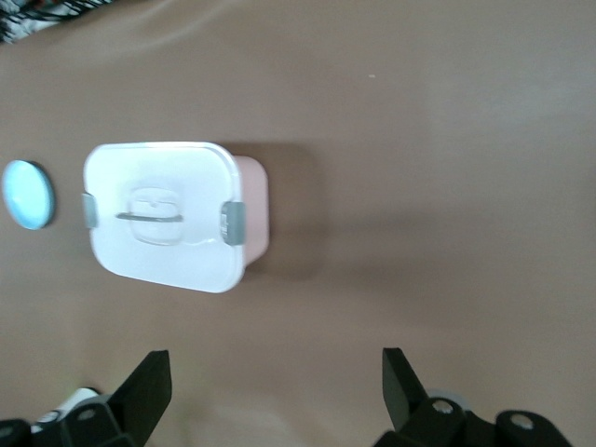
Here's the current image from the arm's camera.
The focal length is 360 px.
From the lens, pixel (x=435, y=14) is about 0.518 meters away.
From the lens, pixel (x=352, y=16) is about 0.565 meters away.
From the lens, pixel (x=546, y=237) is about 0.510 meters away.
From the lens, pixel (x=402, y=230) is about 0.592 meters away.
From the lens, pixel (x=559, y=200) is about 0.496 meters away.
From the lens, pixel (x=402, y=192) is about 0.581 meters away.
